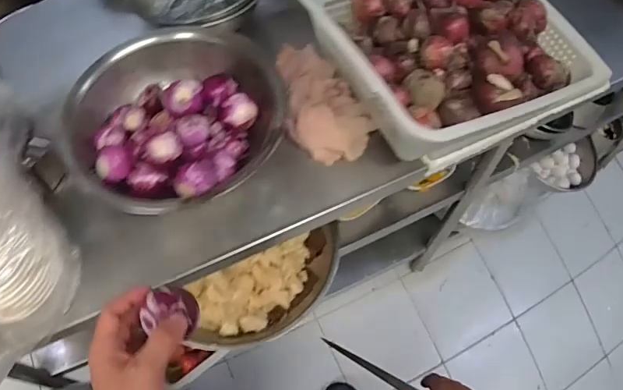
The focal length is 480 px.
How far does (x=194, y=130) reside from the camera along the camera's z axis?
595 millimetres

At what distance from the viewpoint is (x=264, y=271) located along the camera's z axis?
2.795 ft

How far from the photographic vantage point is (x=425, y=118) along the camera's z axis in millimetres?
539

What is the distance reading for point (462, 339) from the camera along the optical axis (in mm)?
1419

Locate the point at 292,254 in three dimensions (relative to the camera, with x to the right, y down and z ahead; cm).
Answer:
(-3.4, 10.9, 88.0)

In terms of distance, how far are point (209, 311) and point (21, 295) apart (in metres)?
0.41

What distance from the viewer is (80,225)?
587mm

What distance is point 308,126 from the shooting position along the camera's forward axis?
646 mm

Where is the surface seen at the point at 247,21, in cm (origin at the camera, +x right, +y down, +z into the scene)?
(-9.2, -29.2, 76.2)

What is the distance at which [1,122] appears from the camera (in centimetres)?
33.8

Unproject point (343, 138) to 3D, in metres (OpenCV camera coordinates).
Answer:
(0.046, -0.077, 0.648)

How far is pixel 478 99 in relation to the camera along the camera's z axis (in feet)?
1.84

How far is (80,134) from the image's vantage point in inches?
22.51
